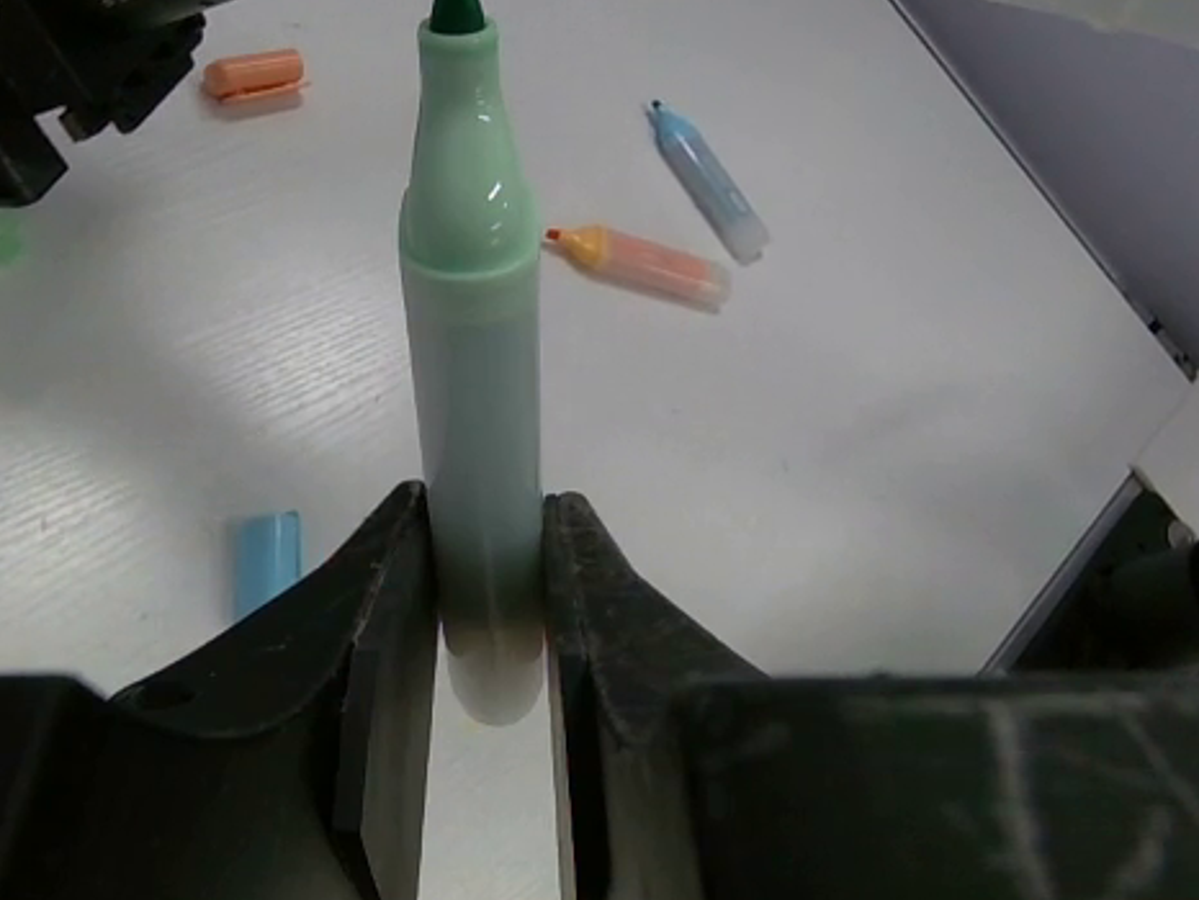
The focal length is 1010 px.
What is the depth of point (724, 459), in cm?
48.8
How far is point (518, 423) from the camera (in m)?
0.112
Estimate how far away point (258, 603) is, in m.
0.353
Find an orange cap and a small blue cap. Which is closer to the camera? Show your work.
Orange cap: pixel (253, 75), depth: about 44.1 cm
Small blue cap: pixel (263, 538), depth: about 36.2 cm
Depths: 36.2 < 44.1
Closer: small blue cap
